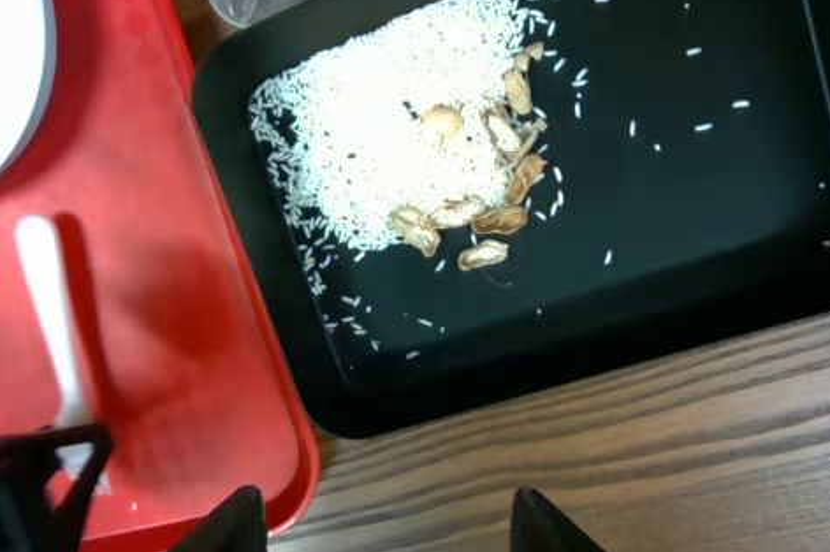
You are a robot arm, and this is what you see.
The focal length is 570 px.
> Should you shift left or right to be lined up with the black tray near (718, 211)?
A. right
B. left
A.
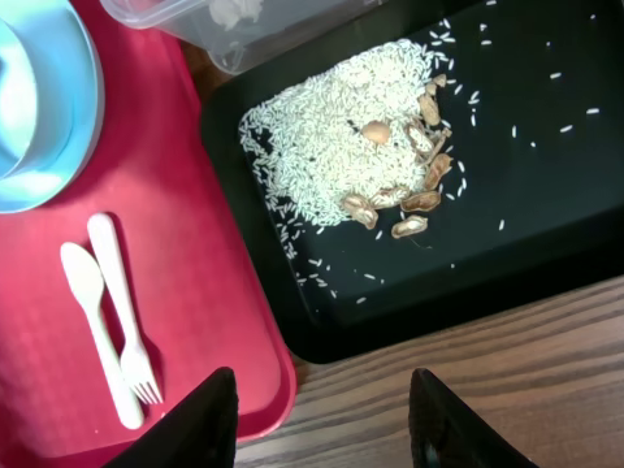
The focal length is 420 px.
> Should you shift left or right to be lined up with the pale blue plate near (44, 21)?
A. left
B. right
A.
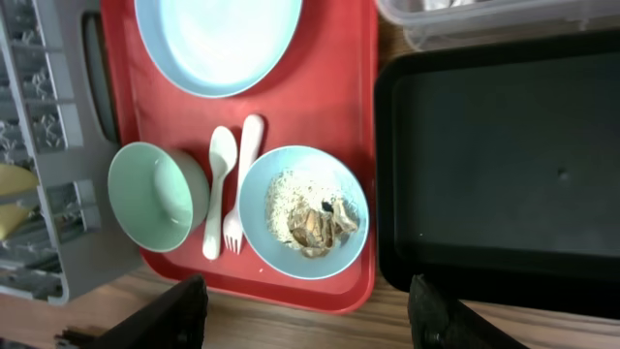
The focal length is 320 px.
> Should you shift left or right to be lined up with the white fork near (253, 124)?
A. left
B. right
A.
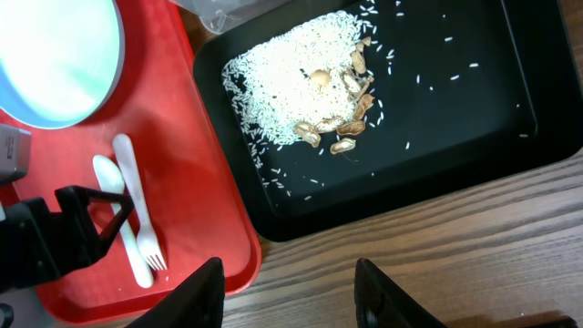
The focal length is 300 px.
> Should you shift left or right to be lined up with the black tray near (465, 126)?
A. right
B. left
A.
